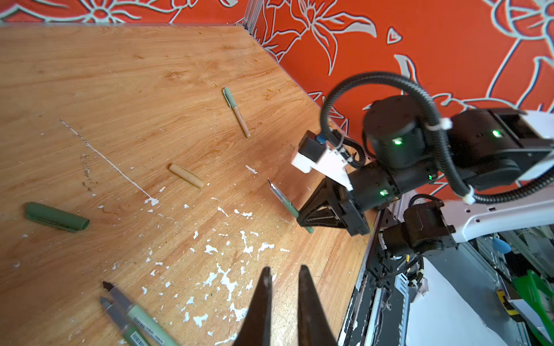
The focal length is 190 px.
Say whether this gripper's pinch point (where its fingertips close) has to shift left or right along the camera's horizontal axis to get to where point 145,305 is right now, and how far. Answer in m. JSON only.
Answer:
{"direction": "left", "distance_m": 0.157}

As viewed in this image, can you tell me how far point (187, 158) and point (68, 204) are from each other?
15.5 centimetres

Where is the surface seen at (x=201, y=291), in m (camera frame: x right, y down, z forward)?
(-0.104, 0.154, 0.258)

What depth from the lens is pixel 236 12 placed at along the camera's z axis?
0.662 meters

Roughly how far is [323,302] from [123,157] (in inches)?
15.23

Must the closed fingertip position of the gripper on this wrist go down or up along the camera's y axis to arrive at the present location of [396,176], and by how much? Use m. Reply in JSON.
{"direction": "up", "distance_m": 0.039}

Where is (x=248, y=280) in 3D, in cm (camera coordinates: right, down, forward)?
(-4.8, 15.9, 29.1)

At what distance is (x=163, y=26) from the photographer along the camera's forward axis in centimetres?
48.9

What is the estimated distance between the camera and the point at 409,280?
45.1 cm

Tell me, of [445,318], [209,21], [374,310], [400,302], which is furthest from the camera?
[209,21]

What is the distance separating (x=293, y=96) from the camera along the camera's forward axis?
625 mm

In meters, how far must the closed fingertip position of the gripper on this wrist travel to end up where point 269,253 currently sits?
0.248

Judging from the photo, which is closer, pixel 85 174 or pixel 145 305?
pixel 145 305

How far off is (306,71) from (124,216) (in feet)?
2.211

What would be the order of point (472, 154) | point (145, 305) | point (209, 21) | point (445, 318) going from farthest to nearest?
point (209, 21)
point (445, 318)
point (145, 305)
point (472, 154)

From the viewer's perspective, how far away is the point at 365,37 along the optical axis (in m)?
0.570

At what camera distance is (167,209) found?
288 millimetres

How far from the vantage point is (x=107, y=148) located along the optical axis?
0.952ft

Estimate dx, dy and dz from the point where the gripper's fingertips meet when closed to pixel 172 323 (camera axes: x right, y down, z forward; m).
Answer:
(-0.128, 0.123, 0.134)

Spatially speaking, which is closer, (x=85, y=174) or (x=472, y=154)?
(x=472, y=154)

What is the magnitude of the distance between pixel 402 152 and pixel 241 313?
0.928 feet

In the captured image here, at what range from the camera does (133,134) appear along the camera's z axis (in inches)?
12.53

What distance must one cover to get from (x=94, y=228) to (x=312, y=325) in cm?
29.7

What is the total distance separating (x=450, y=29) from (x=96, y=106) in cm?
76.0

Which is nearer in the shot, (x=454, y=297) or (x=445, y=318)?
(x=445, y=318)

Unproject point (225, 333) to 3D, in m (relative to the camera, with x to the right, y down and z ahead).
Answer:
(-0.070, 0.199, 0.247)

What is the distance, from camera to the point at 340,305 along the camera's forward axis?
1.119 feet
